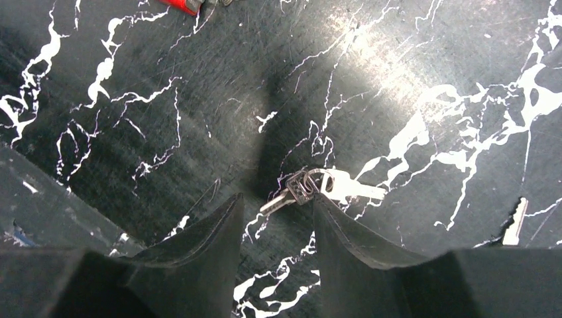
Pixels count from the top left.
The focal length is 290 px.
the point at <450, 61> depth value: 152 millimetres
the point at <148, 32> distance to camera: 162 millimetres
the point at <114, 20> depth: 161 millimetres
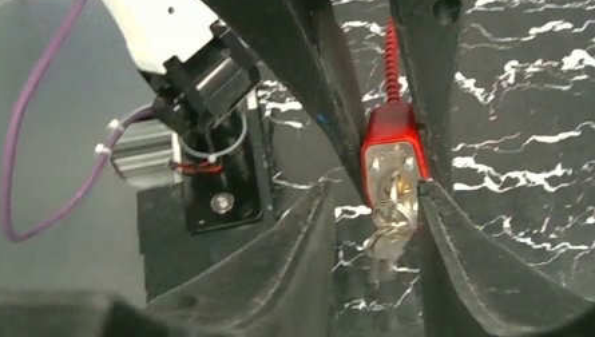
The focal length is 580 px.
the point at <134, 261> depth value: 543 millimetres
the point at <539, 47> distance to camera: 617 millimetres
the point at <486, 197> depth: 538 millimetres
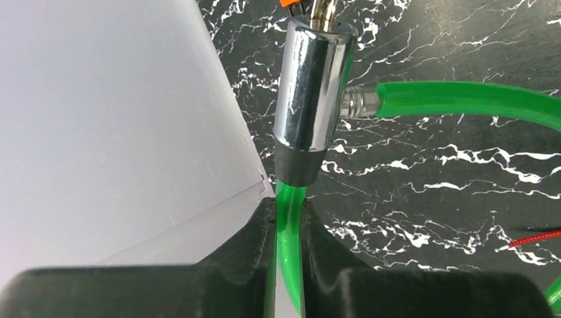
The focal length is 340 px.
the point at <436, 206> depth value: 457 millimetres
the point at <403, 6> distance to camera: 387 millimetres
the point at <379, 121> depth: 476 millimetres
